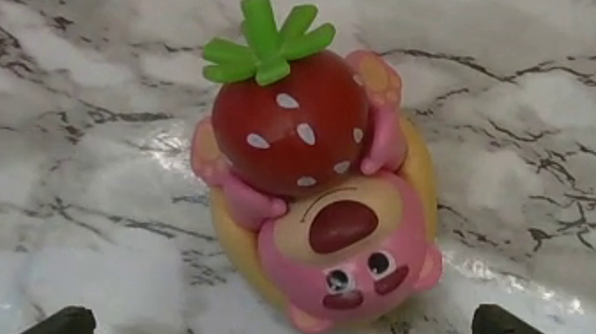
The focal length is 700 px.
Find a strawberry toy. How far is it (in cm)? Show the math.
Pixel: (290, 119)
Edges: (242, 23), (326, 184)
Span in pixels = sqrt((326 - 242)^2 + (184 - 23)^2) = 182 px
Actual span: about 3.4 cm
Distance from the camera = focal length * actual span / span in pixels = 700 * 3.4 / 182 = 13.1 cm
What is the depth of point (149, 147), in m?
0.179
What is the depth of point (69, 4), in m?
0.180
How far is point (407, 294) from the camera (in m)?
0.150
